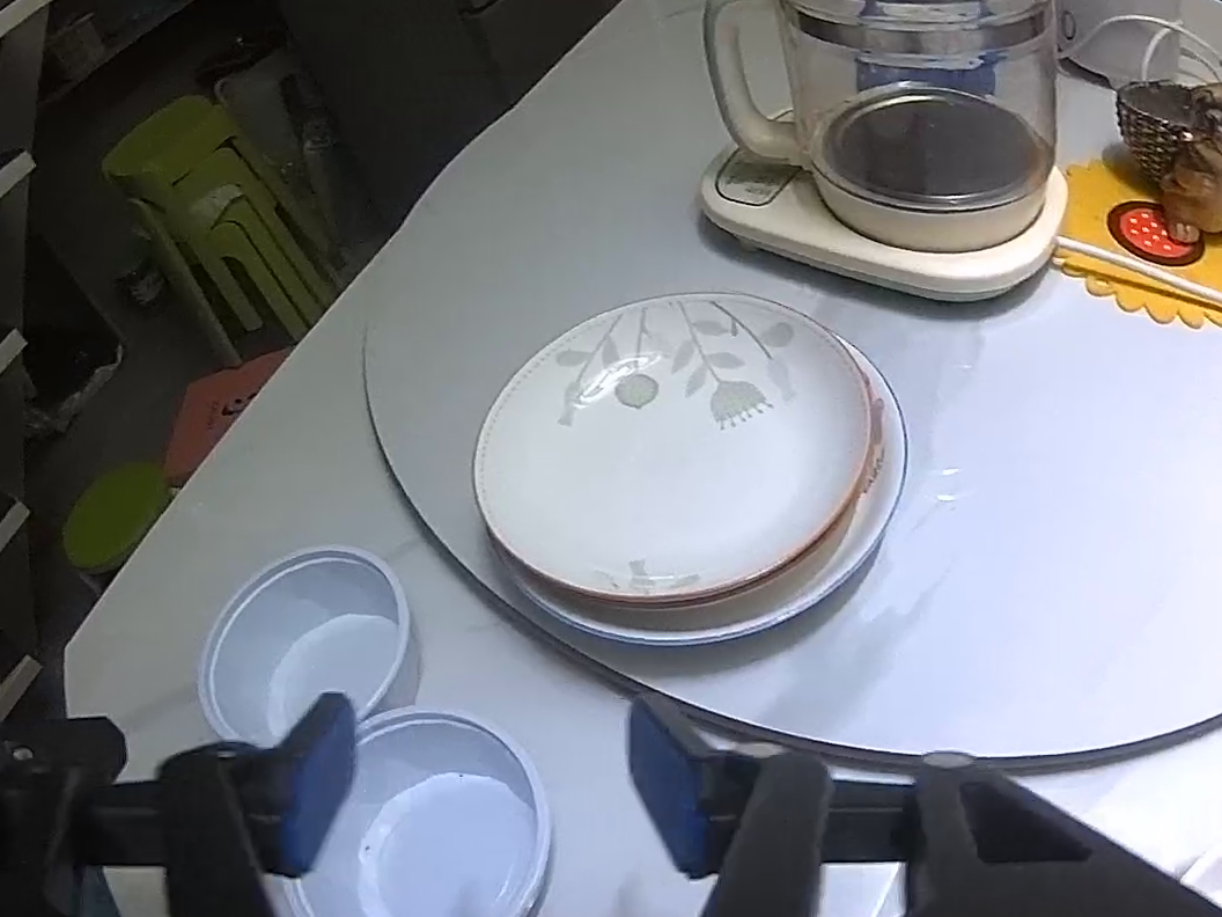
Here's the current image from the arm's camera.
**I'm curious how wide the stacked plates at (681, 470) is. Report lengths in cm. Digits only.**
19.7

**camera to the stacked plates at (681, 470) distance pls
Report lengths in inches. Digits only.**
15.7

